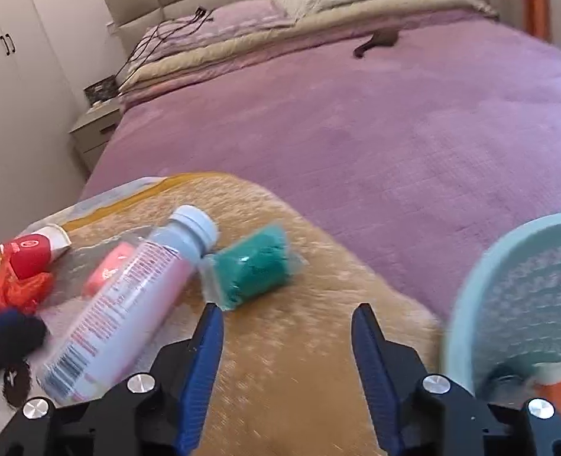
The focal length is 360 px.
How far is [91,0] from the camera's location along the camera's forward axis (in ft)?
5.578

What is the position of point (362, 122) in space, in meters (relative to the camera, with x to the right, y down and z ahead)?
(0.186, -0.242, 0.796)

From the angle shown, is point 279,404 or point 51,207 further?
point 51,207

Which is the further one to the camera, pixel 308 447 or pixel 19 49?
pixel 19 49

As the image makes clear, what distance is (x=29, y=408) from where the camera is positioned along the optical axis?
0.204 feet

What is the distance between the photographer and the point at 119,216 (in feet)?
1.194

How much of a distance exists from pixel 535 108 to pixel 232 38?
3.883ft

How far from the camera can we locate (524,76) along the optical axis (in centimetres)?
81.2

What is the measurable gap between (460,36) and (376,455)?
147.3 cm

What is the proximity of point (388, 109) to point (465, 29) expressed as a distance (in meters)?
0.860

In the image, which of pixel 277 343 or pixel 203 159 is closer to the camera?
pixel 277 343

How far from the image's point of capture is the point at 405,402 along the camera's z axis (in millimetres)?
69

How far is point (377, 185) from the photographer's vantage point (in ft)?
2.013

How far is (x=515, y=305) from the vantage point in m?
0.277

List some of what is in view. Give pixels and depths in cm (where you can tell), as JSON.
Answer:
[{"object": "pink packet", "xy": [109, 272]}, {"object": "green packet", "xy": [250, 269], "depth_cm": 22.7}, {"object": "red cup", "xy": [29, 255], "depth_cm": 29.9}, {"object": "pink plastic bottle", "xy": [126, 305], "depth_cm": 21.3}, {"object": "purple bed", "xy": [440, 128], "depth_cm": 70.1}]

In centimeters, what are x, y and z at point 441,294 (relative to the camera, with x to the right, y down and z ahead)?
(20.0, 8.4, 41.9)

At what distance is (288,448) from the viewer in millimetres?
165

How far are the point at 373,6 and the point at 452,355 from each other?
1.576 m
